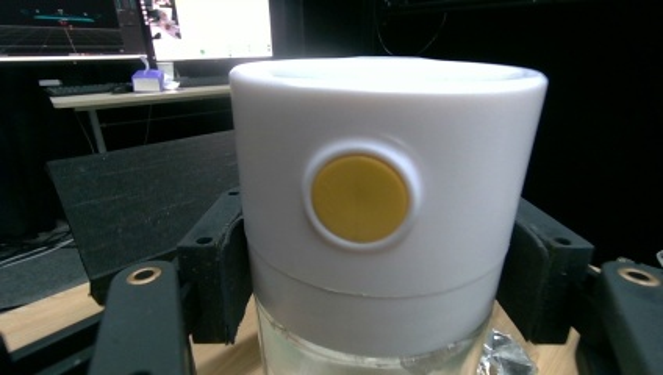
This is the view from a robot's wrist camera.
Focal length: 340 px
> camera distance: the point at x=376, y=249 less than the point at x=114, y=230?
yes
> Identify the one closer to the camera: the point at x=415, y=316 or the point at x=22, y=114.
point at x=415, y=316
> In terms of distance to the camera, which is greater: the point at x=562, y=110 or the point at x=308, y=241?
point at x=562, y=110
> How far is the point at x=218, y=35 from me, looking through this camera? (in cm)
172.1
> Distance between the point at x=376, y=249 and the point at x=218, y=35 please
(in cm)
193.7
